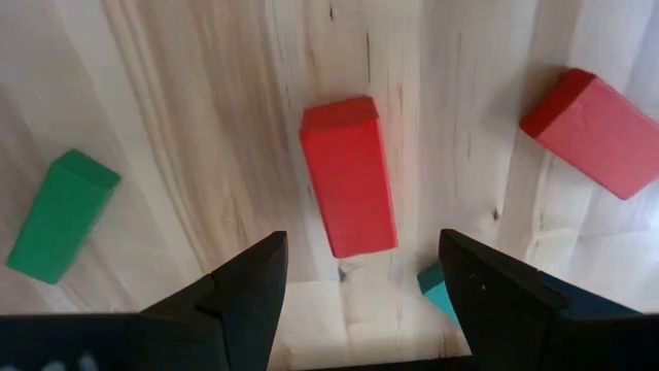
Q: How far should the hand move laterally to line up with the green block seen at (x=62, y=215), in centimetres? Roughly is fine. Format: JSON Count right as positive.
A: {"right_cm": -14}
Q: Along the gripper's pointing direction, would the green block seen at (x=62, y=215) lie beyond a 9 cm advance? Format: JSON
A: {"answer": false}
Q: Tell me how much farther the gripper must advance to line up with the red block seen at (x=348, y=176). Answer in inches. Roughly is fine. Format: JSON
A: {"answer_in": 1}
